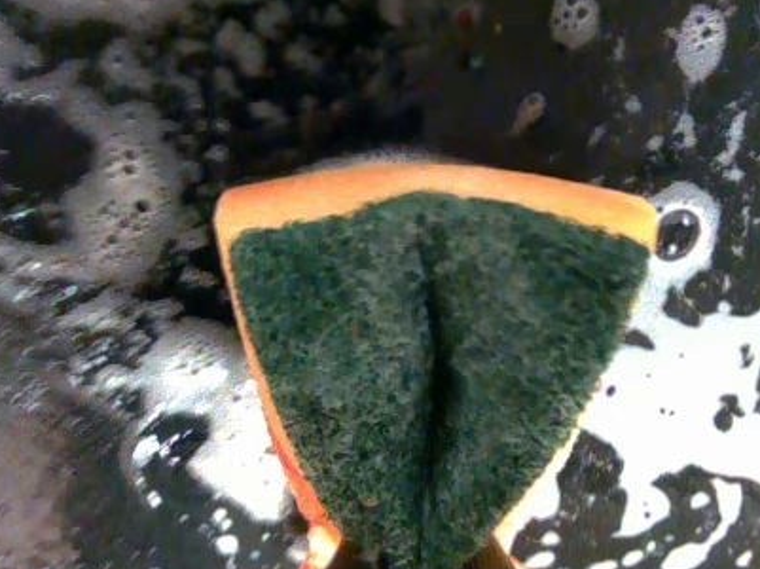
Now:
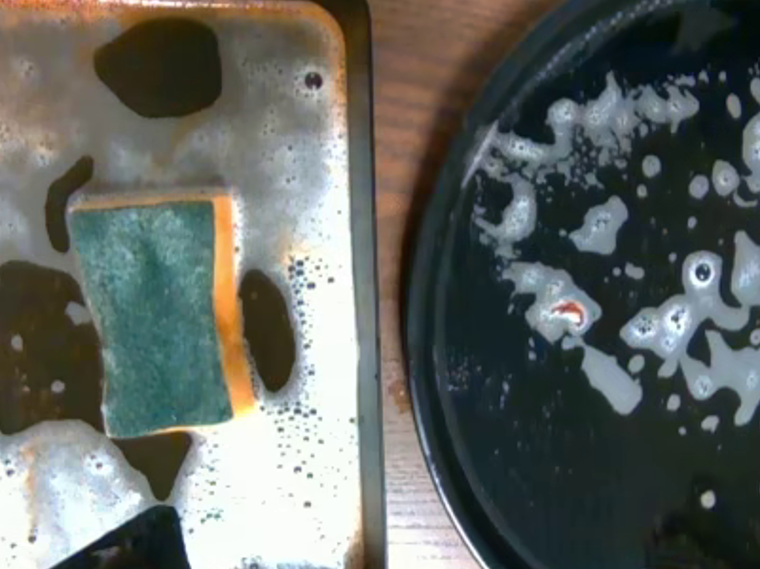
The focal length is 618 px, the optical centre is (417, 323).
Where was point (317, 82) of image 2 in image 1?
out of view
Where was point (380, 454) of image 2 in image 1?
out of view
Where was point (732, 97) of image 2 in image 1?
out of view
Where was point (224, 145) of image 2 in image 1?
out of view
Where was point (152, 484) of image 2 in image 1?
out of view
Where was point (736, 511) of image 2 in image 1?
out of view
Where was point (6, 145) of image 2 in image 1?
out of view
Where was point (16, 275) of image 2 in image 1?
out of view
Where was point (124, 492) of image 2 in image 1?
out of view
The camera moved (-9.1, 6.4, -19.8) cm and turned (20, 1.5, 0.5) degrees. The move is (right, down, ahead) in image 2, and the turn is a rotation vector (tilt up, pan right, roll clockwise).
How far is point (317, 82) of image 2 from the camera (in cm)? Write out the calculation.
In image 1: out of view, so can't triangulate
Depth ≈ 25.4 cm
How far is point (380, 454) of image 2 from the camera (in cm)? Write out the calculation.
In image 1: out of view, so can't triangulate
Depth ≈ 27.1 cm
